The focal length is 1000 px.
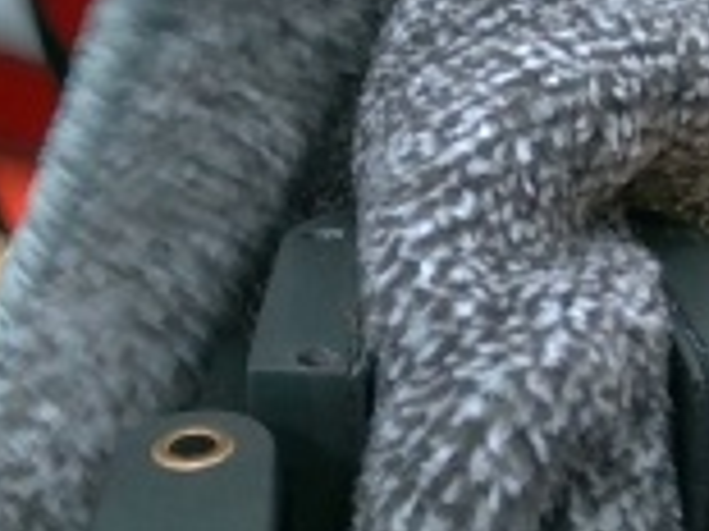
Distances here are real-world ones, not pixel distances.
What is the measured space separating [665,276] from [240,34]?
0.060 meters

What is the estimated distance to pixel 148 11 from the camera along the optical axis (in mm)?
117

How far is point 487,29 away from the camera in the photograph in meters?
0.085

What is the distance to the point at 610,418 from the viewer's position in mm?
73

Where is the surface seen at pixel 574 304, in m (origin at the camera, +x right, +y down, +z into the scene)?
(0.017, 0.003, 0.076)

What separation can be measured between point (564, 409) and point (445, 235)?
1.6 cm

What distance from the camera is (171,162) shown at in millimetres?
110

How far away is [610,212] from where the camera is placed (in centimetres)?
8.6

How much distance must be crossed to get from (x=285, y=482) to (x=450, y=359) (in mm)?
15

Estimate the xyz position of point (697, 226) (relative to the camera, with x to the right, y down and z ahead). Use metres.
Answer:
(0.032, -0.004, 0.092)

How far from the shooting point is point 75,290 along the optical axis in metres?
0.094

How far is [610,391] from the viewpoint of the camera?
73 millimetres

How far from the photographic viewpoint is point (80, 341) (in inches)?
3.70

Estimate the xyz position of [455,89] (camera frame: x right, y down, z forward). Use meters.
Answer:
(0.009, -0.015, 0.082)

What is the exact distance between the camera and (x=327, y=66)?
0.109 meters
